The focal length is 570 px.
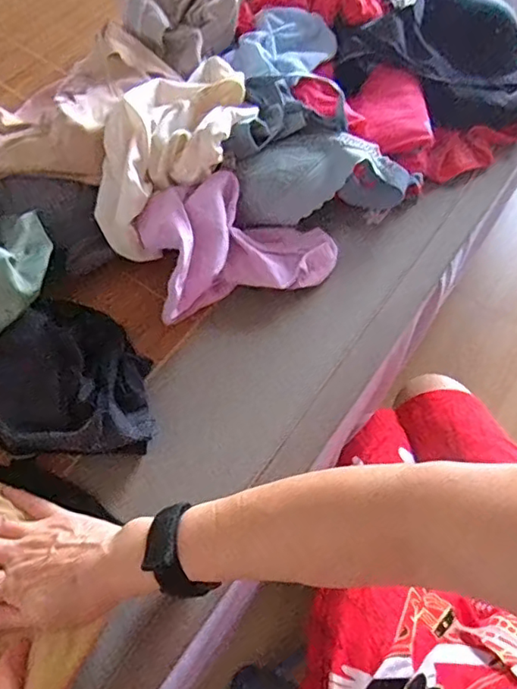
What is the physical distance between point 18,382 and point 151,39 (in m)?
0.408

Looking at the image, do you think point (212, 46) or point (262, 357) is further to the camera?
point (212, 46)

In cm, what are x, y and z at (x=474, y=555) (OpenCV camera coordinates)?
(10.2, 10.0, 26.5)

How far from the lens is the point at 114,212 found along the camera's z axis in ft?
1.848

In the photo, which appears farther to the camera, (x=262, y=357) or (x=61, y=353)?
(x=262, y=357)

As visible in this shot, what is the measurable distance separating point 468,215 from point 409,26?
23.9cm

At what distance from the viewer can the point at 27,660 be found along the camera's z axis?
1.281ft

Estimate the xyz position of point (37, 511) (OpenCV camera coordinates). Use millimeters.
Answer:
(-178, 135, 446)

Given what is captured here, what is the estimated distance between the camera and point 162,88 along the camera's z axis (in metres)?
0.605

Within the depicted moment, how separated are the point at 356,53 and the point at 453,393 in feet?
1.407

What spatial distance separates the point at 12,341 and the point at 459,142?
0.545 m

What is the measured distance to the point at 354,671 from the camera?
18.54 inches

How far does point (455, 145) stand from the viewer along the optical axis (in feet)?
2.248

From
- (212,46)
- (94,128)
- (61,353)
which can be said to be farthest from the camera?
(212,46)

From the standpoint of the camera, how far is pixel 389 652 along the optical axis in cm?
46.9

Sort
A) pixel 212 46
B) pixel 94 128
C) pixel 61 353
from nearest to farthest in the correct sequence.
pixel 61 353 < pixel 94 128 < pixel 212 46

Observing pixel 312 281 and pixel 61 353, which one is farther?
pixel 312 281

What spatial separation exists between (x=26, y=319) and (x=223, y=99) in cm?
30.3

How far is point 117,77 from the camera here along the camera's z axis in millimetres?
626

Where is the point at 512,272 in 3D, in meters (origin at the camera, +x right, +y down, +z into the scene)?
(0.618, -0.172, 1.410)

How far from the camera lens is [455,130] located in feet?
2.237

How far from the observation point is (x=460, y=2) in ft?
2.421

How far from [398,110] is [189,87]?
0.250 meters
